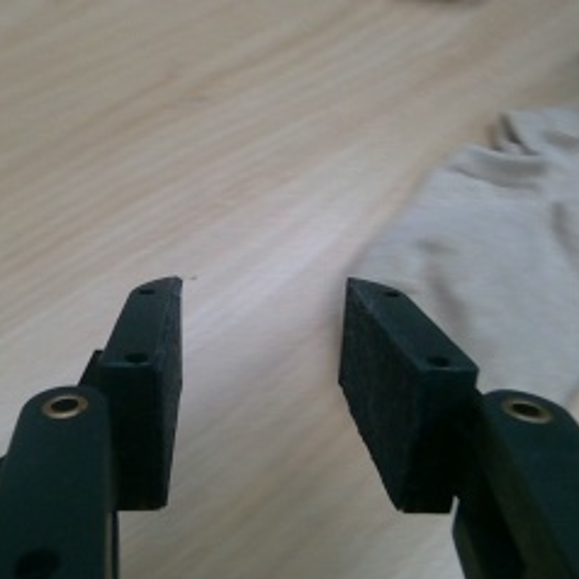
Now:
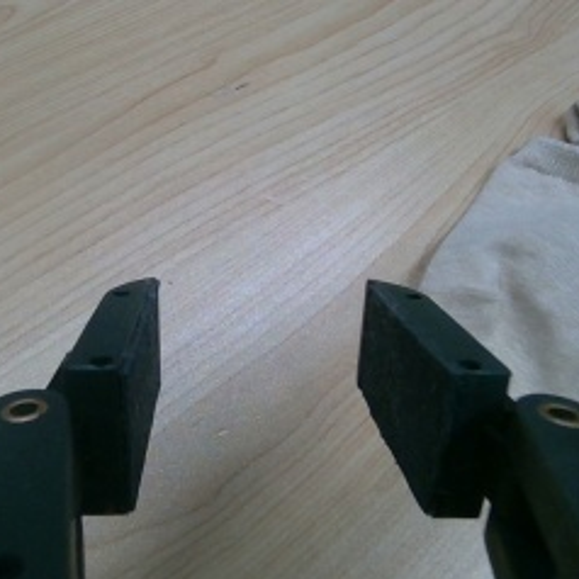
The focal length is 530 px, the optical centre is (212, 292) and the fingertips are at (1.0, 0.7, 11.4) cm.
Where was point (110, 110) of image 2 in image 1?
[78, 121]
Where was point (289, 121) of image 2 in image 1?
[243, 130]
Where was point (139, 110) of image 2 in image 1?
[105, 121]
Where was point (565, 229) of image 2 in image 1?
[485, 228]
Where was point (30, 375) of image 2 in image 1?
[0, 364]
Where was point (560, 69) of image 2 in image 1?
[494, 81]
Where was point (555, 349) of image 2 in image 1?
[466, 334]
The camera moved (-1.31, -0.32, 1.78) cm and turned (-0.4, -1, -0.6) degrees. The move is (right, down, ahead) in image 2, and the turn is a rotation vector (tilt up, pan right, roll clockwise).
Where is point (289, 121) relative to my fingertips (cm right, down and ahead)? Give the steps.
Match in image 1: (243, 130)
Lens distortion: small
Corrected for the turn = (243, 130) rotated by (0.4, 1, 0.6) degrees = (254, 126)
Shift in x = 254 - 289 = -35 px
Pixels from centre = 254 - 212 = 42 px
Depth = (focal length * move right - pixels from centre * move ahead) / shift = (530 * (-1.31) - 42 * 1.78) / (-35) = (-694.3 - 74.76) / (-35) = -769.06 / (-35) = 22.0 cm
Right of the camera = (x - centre x) * depth / focal length = (289 - 212) * 22.0 / 530 = 3.2 cm
Down from the camera = (y - centre y) * depth / focal length = (121 - 292) * 22.0 / 530 = -7.1 cm
From the fingertips = (right, down, depth) - fingertips = (3.2, -7.1, 22.0) - (1.0, 0.7, 11.4) = (2.2, -7.8, 10.6) cm
Is that point where the fingertips would close? no
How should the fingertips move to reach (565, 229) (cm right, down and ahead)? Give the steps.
Match in image 1: (485, 228)
Lens distortion: small
Corrected for the turn = (485, 228) rotated by (0.4, 1, 0.6) degrees = (498, 227)
Shift in x = 498 - 565 = -67 px
Pixels from centre = 498 - 212 = 286 px
Depth = (focal length * move right - pixels from centre * move ahead) / shift = (530 * (-1.31) - 286 * 1.78) / (-67) = (-694.3 - 509.08) / (-67) = -1203.38 / (-67) = 18.0 cm
Right of the camera ~ 12.2 cm
Down from the camera ~ -2.1 cm
From the fingertips = (right, down, depth) - fingertips = (12.2, -2.1, 18.0) - (1.0, 0.7, 11.4) = (11.2, -2.8, 6.6) cm
Is that point where the fingertips would close? no
